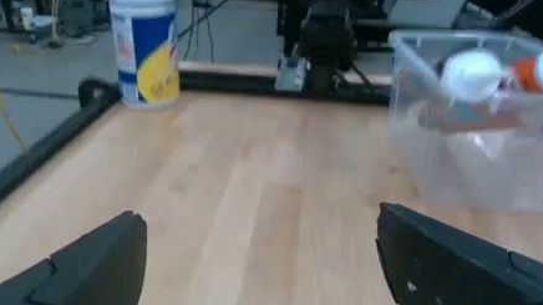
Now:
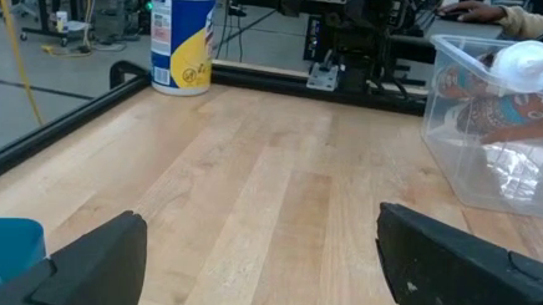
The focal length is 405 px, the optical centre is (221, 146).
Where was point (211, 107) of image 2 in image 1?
[182, 119]
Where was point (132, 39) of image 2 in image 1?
[102, 29]
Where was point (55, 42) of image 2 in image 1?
[23, 40]
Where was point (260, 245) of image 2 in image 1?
[236, 272]
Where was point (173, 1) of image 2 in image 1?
[133, 20]
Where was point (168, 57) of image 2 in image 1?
[134, 75]
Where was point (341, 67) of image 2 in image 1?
[308, 65]
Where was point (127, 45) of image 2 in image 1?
[98, 36]
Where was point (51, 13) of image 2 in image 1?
[15, 9]
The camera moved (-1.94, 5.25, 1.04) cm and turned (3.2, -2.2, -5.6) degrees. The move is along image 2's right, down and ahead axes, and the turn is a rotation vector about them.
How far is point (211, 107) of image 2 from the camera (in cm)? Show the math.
In image 1: (182, 119)
Lens distortion: small
With the camera's turn undone = (182, 119) rotated by (-3.2, 2.2, 5.6) degrees = (199, 139)
Shift in y = 139 - 107 = 32 px
Pixels from centre = 139 - 146 = -7 px
Depth = (focal length × move down - pixels from centre × move ahead) / shift = (405 × 5.25 - (-7) × 1.04) / 32 = (2126.25 - (-7.28)) / 32 = 2133.53 / 32 = 66.7 cm
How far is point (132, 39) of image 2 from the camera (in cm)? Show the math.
In image 1: (102, 29)
Lens distortion: small
With the camera's turn undone = (102, 29) rotated by (-3.2, 2.2, 5.6) degrees = (131, 44)
Shift in y = 44 - 39 = 5 px, too small to triangulate
Depth by eye ≈ 460.2 cm
